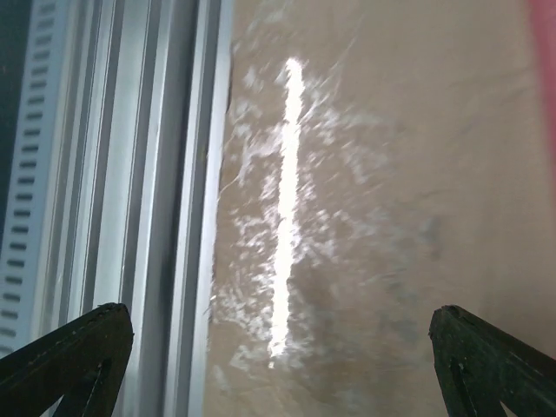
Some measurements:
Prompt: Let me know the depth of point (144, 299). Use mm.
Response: 181 millimeters.

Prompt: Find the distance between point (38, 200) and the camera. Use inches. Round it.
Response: 9 inches.

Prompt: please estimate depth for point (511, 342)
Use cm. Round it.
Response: 7 centimeters.

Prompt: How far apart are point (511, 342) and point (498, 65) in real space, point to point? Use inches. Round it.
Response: 4 inches.

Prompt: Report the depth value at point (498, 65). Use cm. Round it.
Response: 13 centimeters.

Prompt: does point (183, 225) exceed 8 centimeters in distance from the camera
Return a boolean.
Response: True

